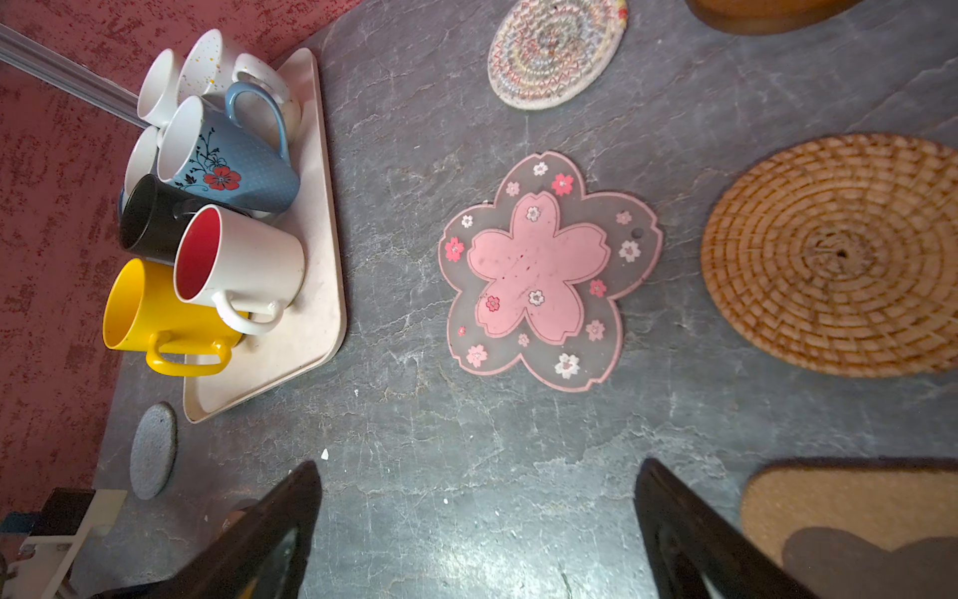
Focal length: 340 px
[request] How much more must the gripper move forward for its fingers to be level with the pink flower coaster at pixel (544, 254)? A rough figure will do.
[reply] about 15 centimetres
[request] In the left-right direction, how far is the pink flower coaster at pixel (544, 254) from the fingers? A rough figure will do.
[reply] 5 centimetres to the right
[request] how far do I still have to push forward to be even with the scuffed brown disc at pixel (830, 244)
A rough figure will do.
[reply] about 9 centimetres
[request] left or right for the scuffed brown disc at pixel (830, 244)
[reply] right
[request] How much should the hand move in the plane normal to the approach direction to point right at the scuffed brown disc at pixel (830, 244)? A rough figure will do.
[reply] 17 centimetres to the right and 4 centimetres up
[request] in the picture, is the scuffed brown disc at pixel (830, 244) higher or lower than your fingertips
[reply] higher
